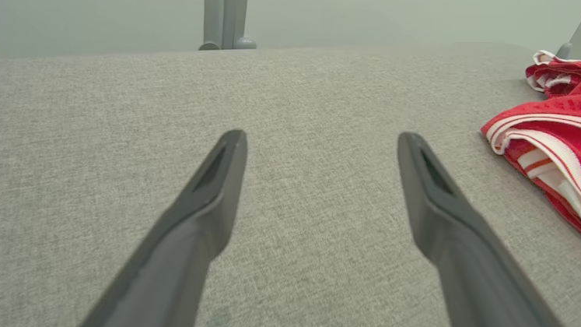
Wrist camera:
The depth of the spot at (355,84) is 31.6 centimeters.
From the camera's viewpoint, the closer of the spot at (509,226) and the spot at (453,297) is the spot at (453,297).
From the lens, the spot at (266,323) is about 15.1 centimeters away.
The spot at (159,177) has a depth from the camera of 19.7 centimeters.
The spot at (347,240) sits 18.6 centimeters from the camera.
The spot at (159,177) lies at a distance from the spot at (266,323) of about 9.2 centimeters.
